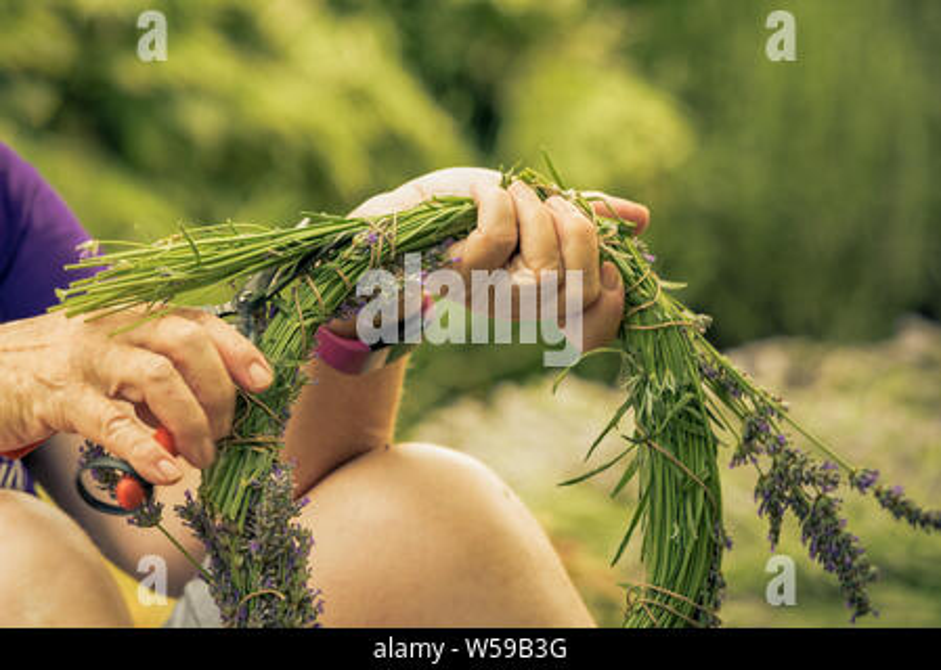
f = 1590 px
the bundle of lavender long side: 45 centimetres
